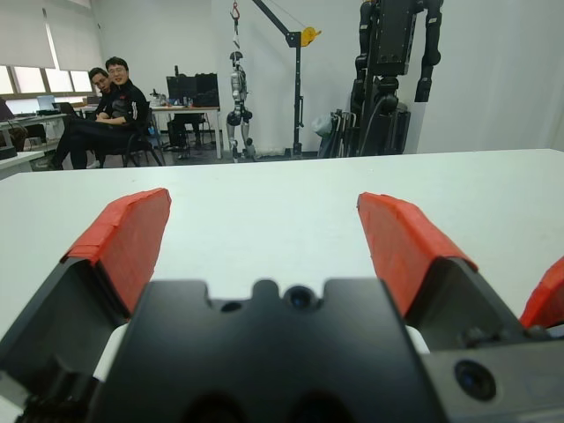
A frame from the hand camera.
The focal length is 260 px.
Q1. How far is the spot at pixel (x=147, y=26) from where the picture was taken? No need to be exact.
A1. 409 cm

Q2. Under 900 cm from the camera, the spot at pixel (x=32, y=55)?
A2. yes

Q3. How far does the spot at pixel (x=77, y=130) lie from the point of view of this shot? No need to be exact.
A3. 234 cm

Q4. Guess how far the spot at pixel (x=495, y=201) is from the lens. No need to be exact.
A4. 42 cm

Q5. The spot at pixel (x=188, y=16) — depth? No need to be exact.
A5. 393 cm

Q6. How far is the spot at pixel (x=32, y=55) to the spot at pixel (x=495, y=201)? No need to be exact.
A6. 554 cm

